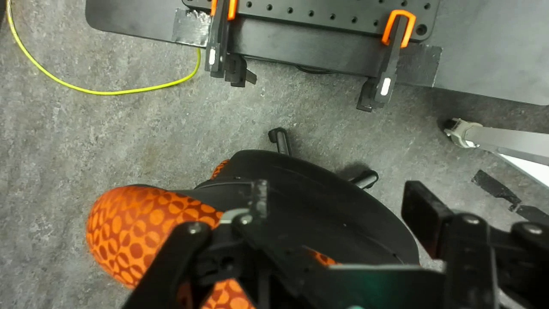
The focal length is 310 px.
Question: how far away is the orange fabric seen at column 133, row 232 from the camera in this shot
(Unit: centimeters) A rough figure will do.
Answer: 25

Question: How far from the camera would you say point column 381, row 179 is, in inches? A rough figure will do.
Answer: 43

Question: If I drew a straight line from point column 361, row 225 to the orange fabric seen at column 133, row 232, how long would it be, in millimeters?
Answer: 386

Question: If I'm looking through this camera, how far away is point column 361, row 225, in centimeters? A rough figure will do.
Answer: 53

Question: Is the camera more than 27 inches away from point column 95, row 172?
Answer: yes

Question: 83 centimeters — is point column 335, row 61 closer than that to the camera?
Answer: yes

